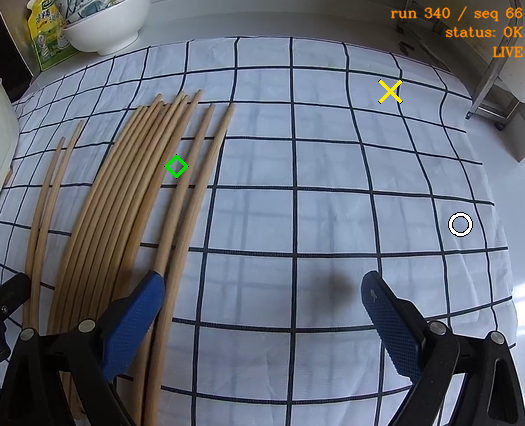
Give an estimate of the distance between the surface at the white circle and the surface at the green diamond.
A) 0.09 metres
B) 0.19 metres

B

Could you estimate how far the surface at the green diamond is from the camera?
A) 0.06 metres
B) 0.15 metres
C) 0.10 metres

B

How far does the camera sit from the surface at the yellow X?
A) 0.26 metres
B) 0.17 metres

B

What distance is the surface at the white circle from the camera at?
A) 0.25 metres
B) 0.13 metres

B

